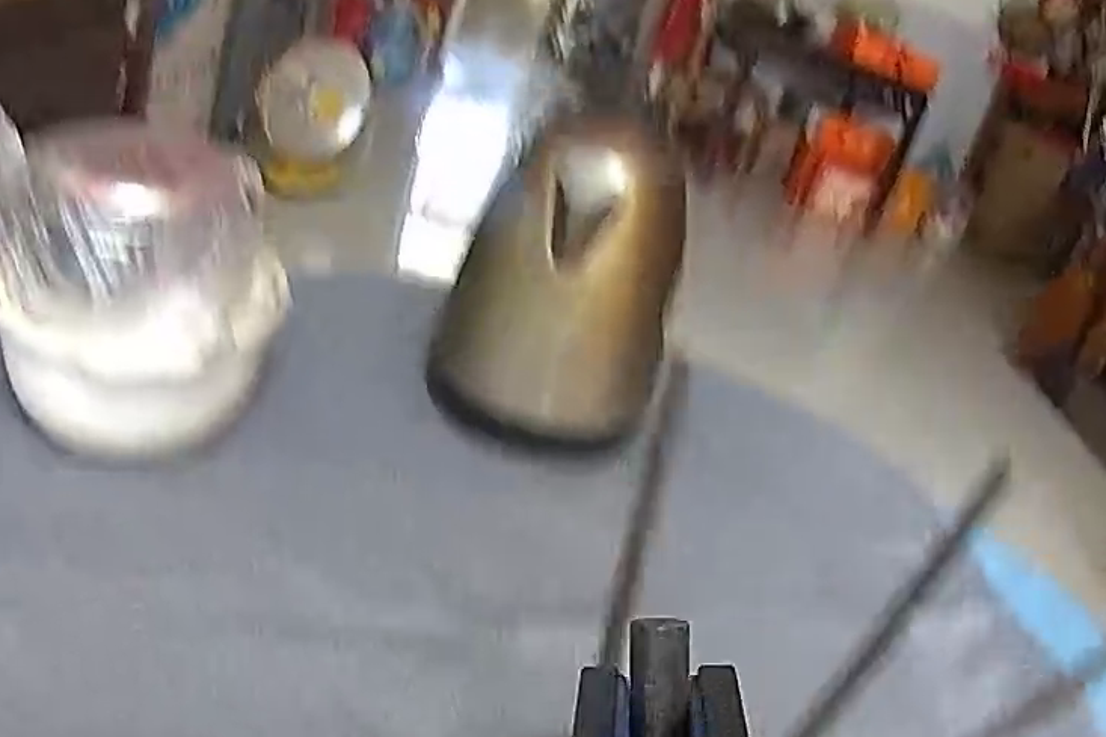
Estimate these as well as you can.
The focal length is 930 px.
Q: Which border of the image, right or left, is farther from the white bowl seen at (x=112, y=390)? Answer in JSON.
A: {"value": "right"}
Q: Does the white bowl seen at (x=112, y=390) appear somewhere other than right of the photo's centre? Answer in JSON.
A: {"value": "yes"}
